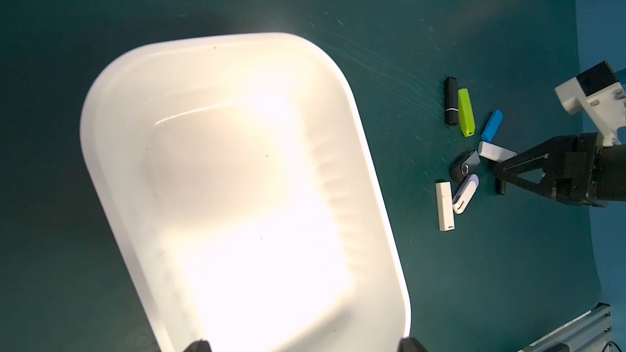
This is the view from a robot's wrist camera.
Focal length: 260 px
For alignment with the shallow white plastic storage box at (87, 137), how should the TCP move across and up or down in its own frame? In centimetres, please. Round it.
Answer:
To line the gripper up with the shallow white plastic storage box at (87, 137) in its own frame, it should move 10 centimetres left and 5 centimetres up.
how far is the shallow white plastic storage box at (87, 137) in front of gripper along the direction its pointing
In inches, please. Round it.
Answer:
Around 2 inches forward.
